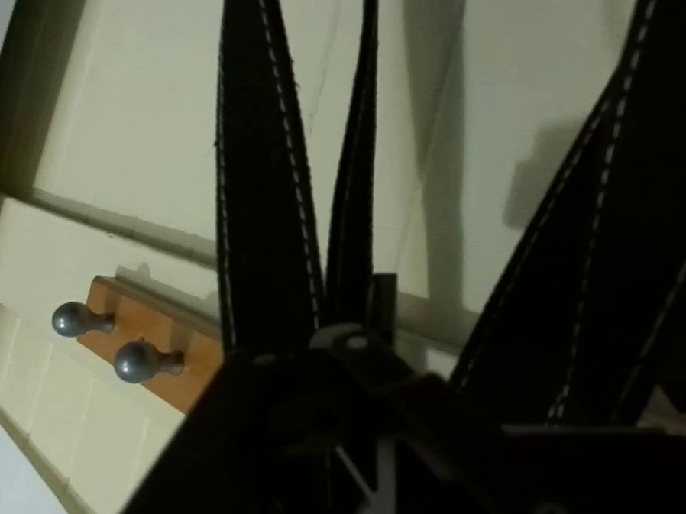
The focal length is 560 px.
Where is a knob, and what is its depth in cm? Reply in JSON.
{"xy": [141, 362], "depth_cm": 25.7}
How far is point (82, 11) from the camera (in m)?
0.54
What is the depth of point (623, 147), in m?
0.12
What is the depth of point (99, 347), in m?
0.33
